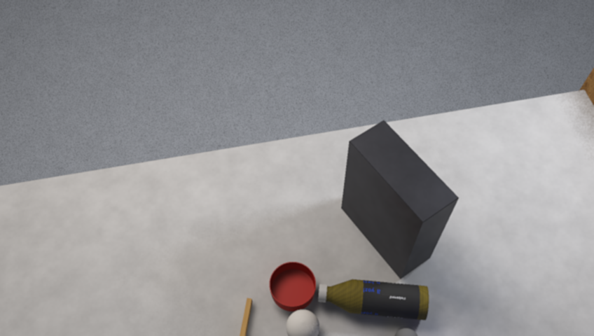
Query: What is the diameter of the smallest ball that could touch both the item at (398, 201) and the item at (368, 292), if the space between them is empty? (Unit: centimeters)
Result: roughly 2.1 cm
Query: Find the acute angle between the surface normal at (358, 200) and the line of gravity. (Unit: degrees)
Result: roughly 90°
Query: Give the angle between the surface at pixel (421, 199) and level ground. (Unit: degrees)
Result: roughly 0°
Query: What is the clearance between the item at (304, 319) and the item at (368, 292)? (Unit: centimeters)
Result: roughly 2.3 cm
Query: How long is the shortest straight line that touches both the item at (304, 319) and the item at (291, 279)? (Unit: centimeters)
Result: roughly 0.7 cm
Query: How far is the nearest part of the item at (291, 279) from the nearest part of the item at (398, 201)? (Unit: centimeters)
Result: roughly 12.9 cm
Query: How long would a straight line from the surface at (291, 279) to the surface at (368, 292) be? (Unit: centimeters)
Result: roughly 15.0 cm
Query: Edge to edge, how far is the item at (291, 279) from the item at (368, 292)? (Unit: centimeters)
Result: roughly 0.6 cm
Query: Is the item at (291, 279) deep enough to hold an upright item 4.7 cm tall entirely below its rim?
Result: nope
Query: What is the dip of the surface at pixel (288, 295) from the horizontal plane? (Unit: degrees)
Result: roughly 0°
